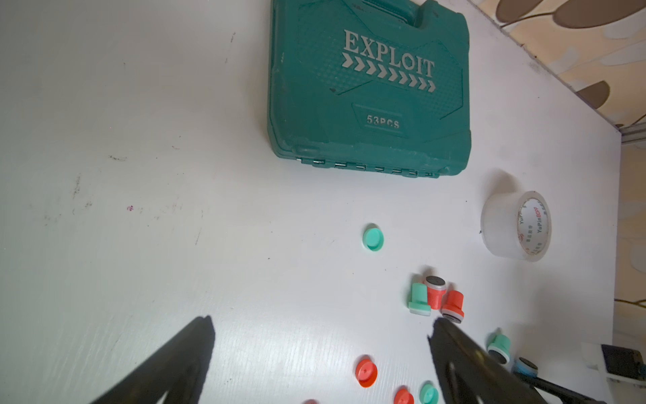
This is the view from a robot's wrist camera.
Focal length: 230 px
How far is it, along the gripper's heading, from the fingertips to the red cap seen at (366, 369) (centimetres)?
9.4 centimetres
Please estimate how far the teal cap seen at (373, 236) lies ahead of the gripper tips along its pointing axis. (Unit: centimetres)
17.1 centimetres
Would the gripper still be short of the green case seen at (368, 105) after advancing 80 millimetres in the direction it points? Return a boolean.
true
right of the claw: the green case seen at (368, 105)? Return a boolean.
true
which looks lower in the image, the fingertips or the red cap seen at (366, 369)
the red cap seen at (366, 369)
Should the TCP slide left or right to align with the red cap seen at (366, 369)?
right
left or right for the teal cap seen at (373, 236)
right
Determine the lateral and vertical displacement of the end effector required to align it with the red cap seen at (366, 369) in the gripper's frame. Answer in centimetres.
right 5.3 centimetres, down 20.1 centimetres
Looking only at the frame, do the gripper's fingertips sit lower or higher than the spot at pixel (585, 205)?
lower
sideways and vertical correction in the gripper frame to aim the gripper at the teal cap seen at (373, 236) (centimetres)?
right 6.4 centimetres, down 7.5 centimetres
